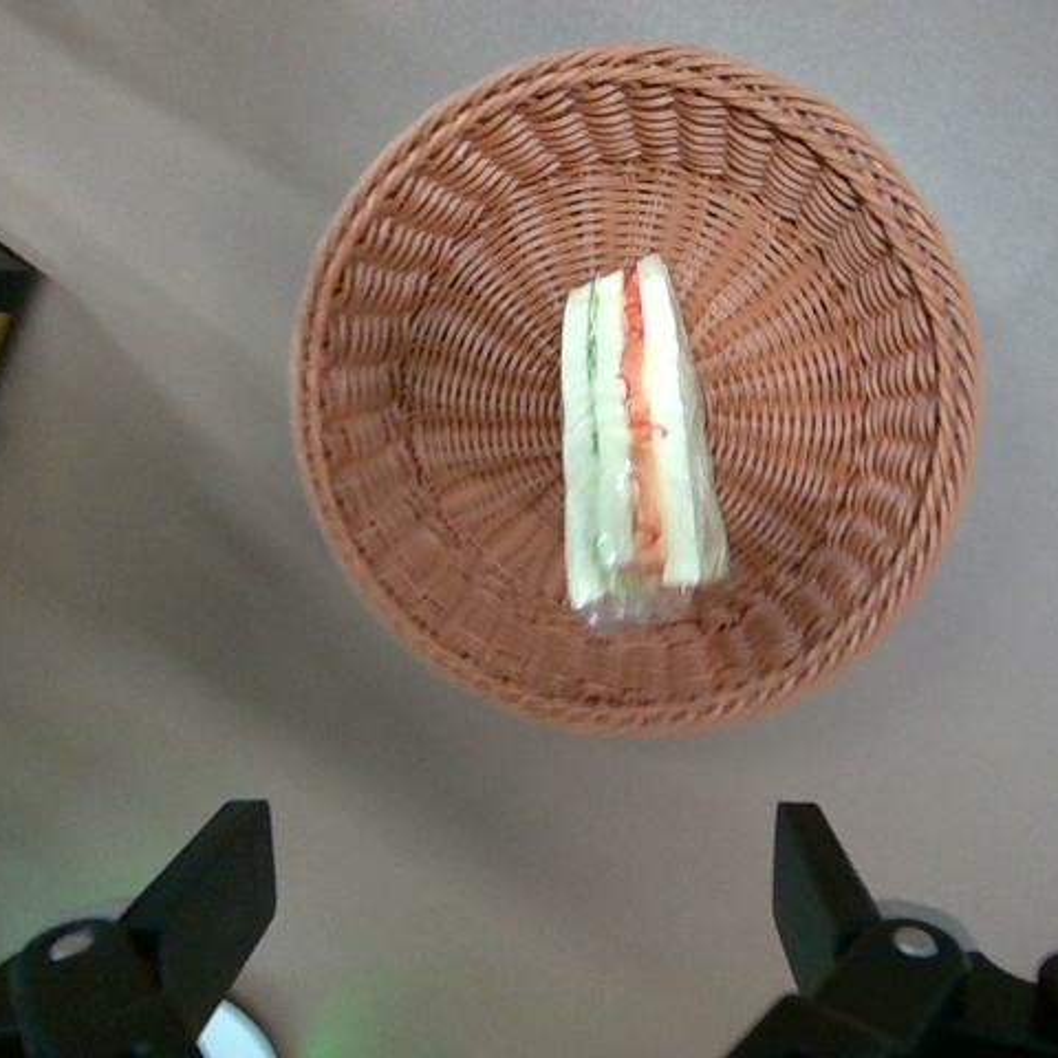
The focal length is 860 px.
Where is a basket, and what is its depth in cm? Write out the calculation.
Position in the image: (393, 333)
Edge pixels: (323, 242), (944, 532)
Size in the image = sqrt((944 - 323)^2 + (532 - 242)^2) = 685 px
Real size: about 28.9 cm
Distance = focal length * real size / size in the image = 860 * 28.9 / 685 = 36.3 cm
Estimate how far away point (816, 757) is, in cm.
45.8
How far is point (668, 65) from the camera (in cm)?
32.1
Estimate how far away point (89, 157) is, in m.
0.41
